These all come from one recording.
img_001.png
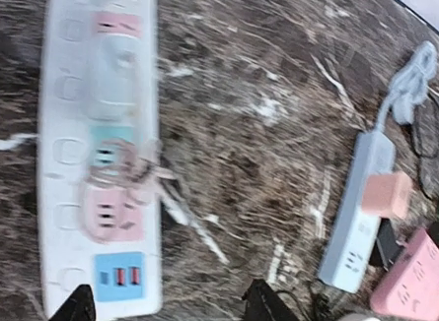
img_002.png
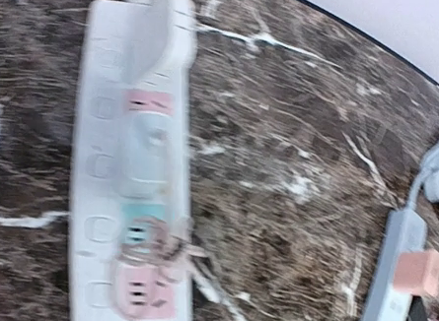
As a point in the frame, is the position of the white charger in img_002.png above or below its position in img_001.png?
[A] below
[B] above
A
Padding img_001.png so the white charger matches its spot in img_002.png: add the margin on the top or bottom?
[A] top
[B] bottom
A
